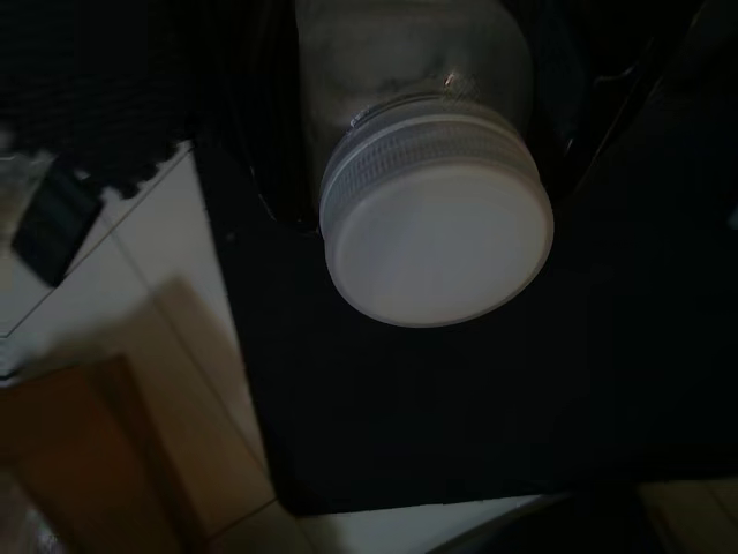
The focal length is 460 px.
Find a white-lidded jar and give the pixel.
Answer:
(432,196)

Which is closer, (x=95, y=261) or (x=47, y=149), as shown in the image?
(x=47, y=149)

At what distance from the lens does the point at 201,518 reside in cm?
87.8

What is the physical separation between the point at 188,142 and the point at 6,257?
1.686ft

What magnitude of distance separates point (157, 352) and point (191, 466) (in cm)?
23.0

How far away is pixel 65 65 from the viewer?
26.45 inches

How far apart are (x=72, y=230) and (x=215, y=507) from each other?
0.608m

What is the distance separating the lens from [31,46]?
25.39 inches

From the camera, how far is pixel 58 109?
0.714m

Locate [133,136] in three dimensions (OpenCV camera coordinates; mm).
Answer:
(-407, -259, 780)

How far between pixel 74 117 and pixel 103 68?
102 mm

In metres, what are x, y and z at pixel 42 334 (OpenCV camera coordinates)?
(-0.695, 0.099, 0.961)

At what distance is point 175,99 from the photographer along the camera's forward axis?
752 millimetres

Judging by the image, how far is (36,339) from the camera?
0.968 m

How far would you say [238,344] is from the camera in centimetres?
82.6

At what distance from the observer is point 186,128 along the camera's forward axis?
796 mm

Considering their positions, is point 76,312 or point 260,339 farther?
point 76,312
